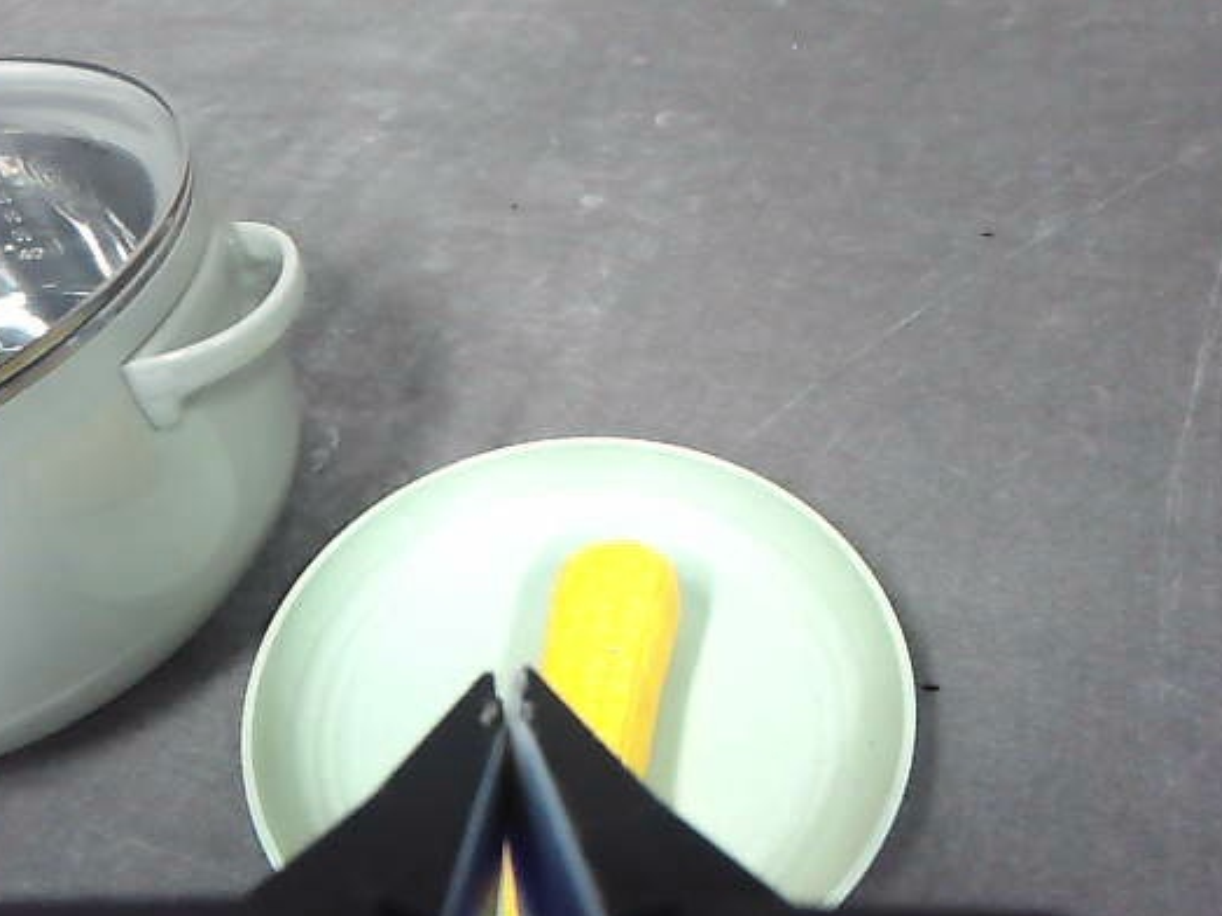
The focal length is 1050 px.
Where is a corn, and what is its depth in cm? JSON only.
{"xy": [608, 650], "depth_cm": 30.5}
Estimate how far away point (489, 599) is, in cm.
37.0
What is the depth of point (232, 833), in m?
0.329
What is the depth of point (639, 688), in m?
0.301
